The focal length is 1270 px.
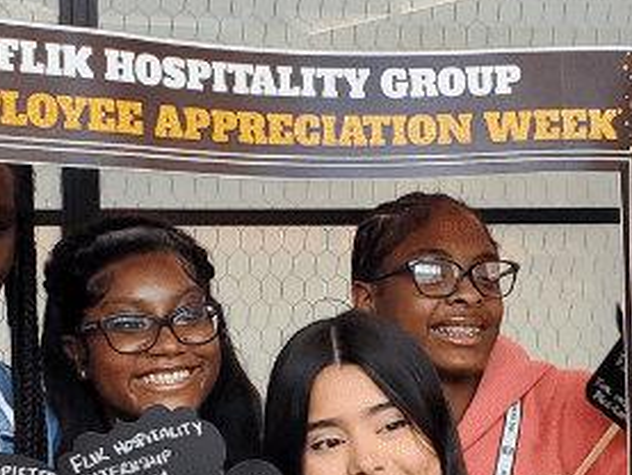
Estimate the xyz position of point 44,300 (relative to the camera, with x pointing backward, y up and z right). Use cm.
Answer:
(-138, -7, -30)

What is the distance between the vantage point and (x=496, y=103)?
1466 mm

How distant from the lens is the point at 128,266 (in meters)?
1.40

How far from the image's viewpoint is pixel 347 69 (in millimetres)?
1445

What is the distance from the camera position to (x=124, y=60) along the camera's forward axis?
4.46 ft

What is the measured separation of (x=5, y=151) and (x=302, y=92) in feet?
1.10

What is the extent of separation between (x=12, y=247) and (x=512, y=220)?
655 millimetres

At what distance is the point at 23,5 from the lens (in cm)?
199

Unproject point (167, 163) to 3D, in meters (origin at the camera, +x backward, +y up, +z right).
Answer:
(-1.38, 0.08, -0.16)

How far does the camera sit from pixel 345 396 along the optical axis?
1.43 meters

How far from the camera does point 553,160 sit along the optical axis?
1.48 meters

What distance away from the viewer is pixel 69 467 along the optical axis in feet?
4.38

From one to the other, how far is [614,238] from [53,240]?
0.67 m

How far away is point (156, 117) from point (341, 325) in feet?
1.04

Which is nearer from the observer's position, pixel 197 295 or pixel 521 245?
pixel 197 295

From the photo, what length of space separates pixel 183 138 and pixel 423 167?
0.27m

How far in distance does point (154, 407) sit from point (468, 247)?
0.42 metres

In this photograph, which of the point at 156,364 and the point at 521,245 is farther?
the point at 521,245

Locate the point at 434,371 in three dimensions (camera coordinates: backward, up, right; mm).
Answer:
(-1461, -152, 133)

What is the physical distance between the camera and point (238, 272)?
1.46 meters

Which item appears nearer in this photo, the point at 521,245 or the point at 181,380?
the point at 181,380
